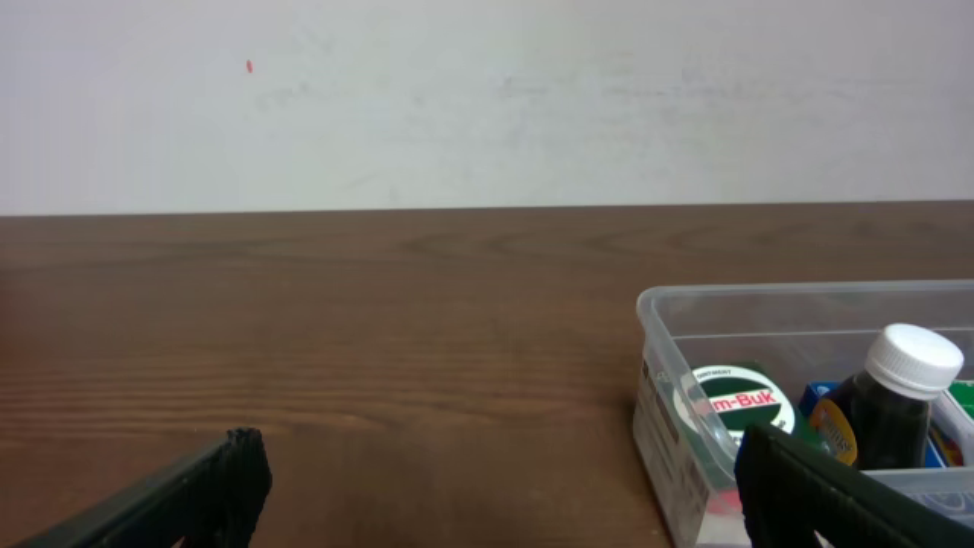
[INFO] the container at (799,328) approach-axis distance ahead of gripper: 183mm
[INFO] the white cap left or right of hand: right
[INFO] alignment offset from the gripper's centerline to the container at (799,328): 187mm to the right; 87mm down
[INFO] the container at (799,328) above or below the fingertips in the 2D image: above
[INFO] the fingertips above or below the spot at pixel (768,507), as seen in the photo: above
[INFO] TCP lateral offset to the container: 187mm to the right
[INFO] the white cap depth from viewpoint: 206mm
